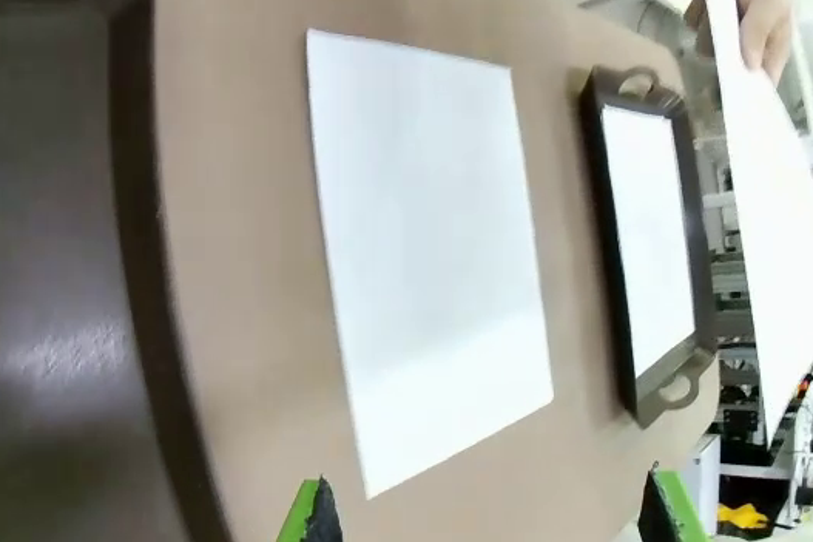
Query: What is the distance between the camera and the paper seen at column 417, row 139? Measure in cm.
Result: 37.8
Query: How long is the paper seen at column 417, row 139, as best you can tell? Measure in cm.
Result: 30.0
